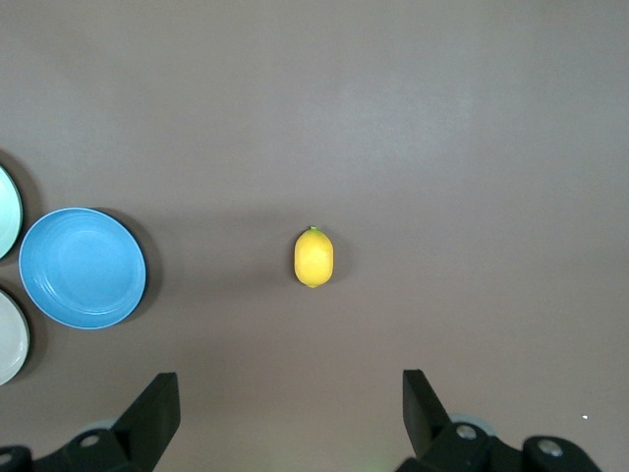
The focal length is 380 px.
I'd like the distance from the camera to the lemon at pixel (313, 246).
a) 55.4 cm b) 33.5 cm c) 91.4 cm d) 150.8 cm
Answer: a) 55.4 cm
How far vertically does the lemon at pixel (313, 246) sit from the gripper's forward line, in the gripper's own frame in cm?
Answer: 0.2 cm up
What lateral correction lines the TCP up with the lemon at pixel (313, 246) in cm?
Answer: 0.9 cm right
